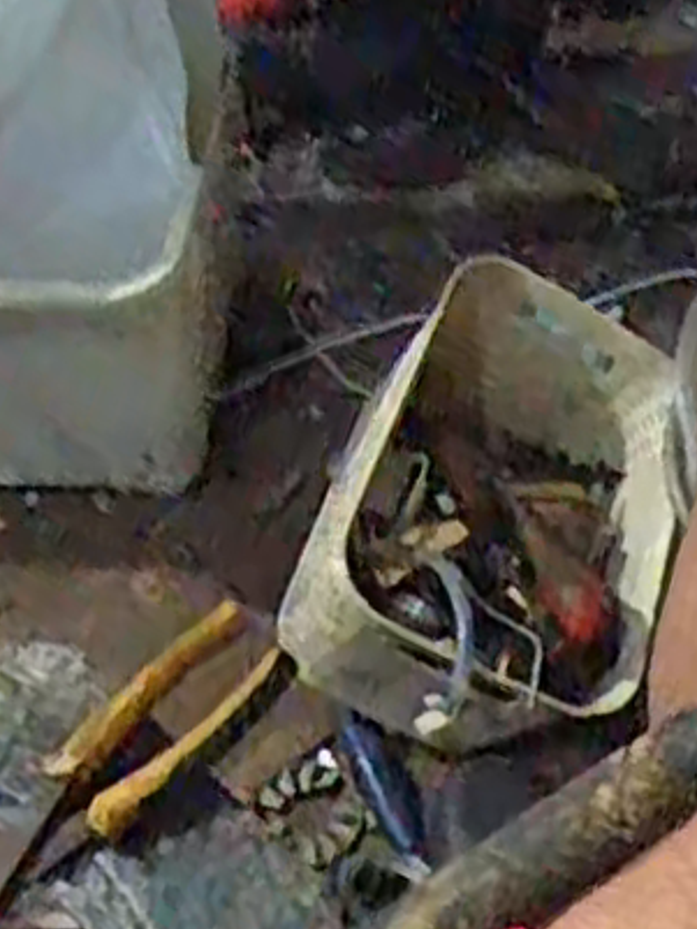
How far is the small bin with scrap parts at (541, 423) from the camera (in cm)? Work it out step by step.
Edges: (592, 306), (422, 744)
Physical span ≈ 29.4 cm
Span in pixels = sqrt((592 - 422)^2 + (744 - 306)^2) = 470 px
Focal length ≈ 1500 px
Distance from the camera = focal length * physical span / span in pixels = 1500 * 29.4 / 470 = 93.8 cm
